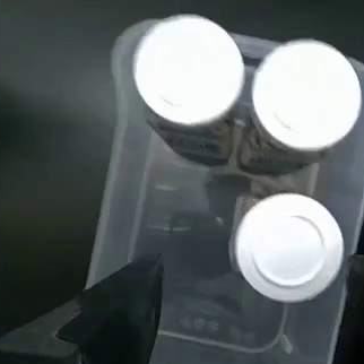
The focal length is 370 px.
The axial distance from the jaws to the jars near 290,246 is 3.7cm.
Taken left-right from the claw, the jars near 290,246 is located 1.6cm right.
